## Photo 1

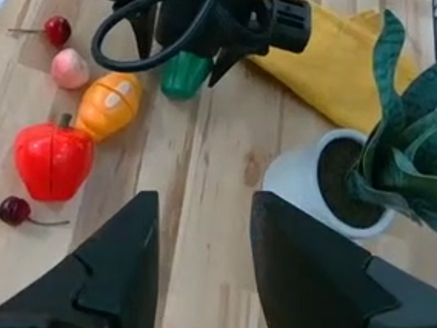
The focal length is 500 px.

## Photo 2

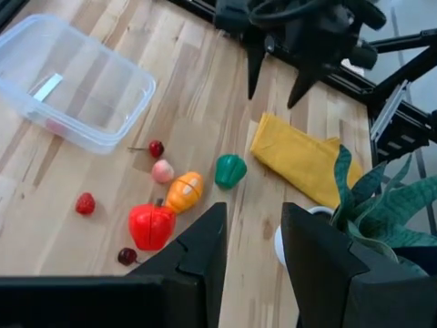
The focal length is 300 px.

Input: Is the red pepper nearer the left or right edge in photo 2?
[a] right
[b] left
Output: [b] left
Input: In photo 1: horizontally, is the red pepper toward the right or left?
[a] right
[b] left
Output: [b] left
